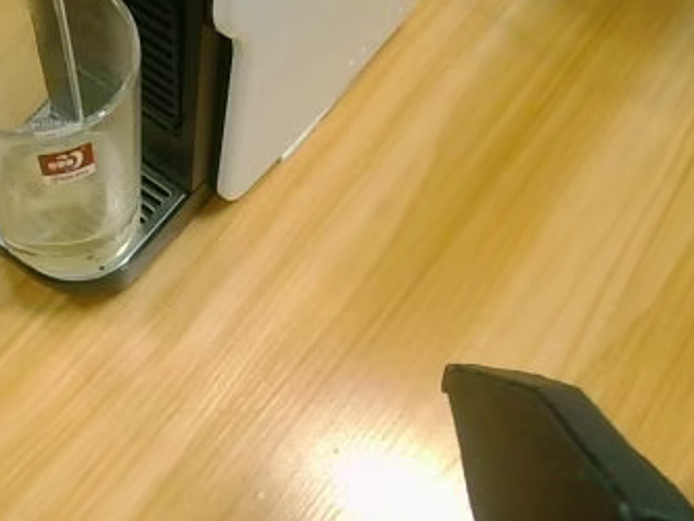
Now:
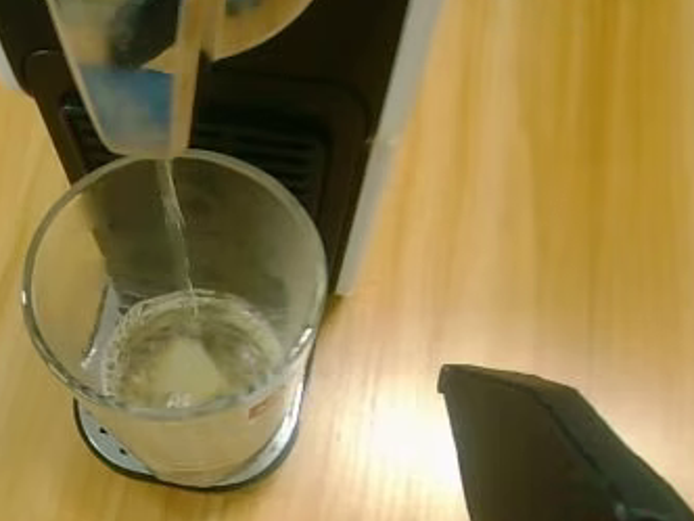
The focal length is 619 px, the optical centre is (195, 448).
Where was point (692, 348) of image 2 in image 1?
[464, 357]
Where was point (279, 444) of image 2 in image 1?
[106, 268]
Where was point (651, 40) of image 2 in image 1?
[577, 128]
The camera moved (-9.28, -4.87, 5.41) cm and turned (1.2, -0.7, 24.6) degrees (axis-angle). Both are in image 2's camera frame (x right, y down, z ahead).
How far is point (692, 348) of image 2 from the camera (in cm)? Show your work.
In image 1: (464, 357)
Lens distortion: small
Corrected for the turn = (464, 357) rotated by (-1.2, 0.7, -24.6) degrees = (412, 264)
Parallax in x = 412 - 692 = -280 px
Pixels from centre = 412 - 195 = 217 px
Depth = (focal length * move right - pixels from centre * move ahead) / parallax = (619 * (-9.28) - 217 * 5.41) / (-280) = (-5744.32 - 1173.97) / (-280) = -6918.29 / (-280) = 24.7 cm
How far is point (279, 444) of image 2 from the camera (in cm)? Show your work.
In image 1: (106, 268)
Lens distortion: small
Corrected for the turn = (106, 268) rotated by (-1.2, 0.7, -24.6) degrees = (50, 333)
Parallax in x = 50 - 279 = -229 px
Pixels from centre = 50 - 195 = -145 px
Depth = (focal length * move right - pixels from centre * move ahead) / parallax = (619 * (-9.28) - (-145) * 5.41) / (-229) = (-5744.32 - (-784.45)) / (-229) = -4959.87 / (-229) = 21.7 cm
